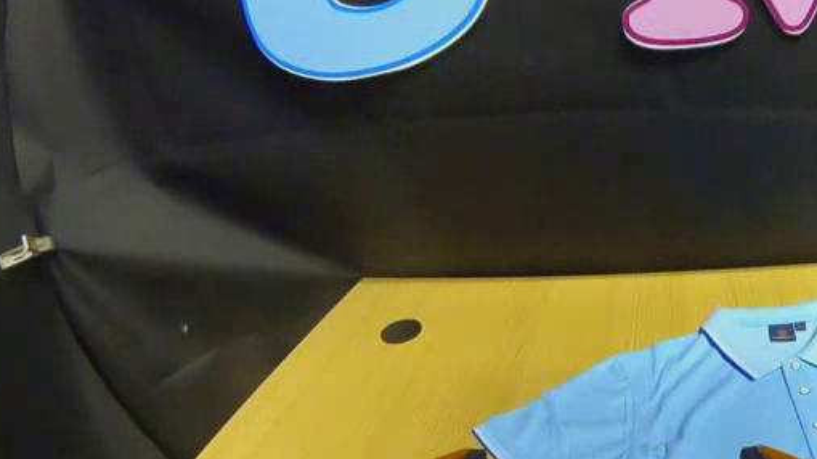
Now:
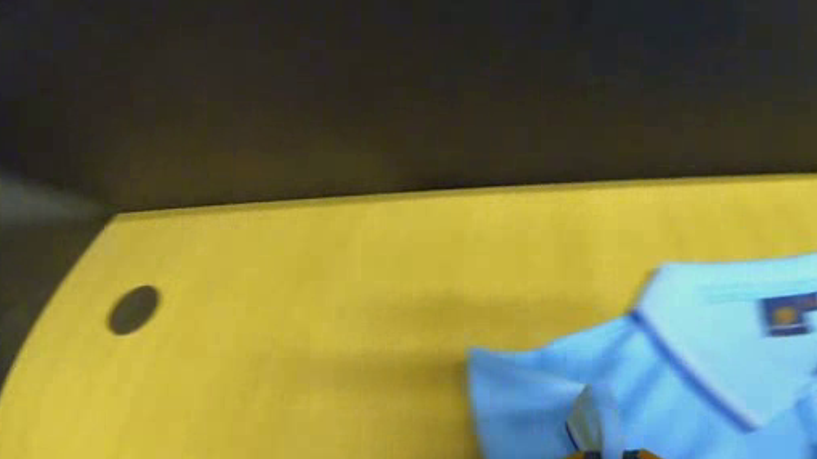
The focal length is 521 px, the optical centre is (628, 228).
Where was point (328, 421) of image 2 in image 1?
[551, 372]
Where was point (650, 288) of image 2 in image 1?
[710, 319]
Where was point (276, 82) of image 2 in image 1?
[523, 211]
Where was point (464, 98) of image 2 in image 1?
[623, 225]
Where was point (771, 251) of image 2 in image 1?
[782, 302]
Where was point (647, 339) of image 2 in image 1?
[707, 341]
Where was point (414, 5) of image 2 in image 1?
[600, 180]
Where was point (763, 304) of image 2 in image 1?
[771, 327]
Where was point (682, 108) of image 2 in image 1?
[734, 228]
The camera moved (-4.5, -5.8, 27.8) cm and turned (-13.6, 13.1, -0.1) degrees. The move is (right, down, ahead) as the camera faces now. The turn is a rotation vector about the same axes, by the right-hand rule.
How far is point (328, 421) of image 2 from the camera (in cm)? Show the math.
Same point in image 1: (551, 372)
Lens distortion: too large to triangulate
Estimated depth: about 19.4 cm
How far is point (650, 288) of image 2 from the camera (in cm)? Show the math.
Same point in image 1: (710, 319)
Lens distortion: too large to triangulate
Estimated depth: about 27.6 cm
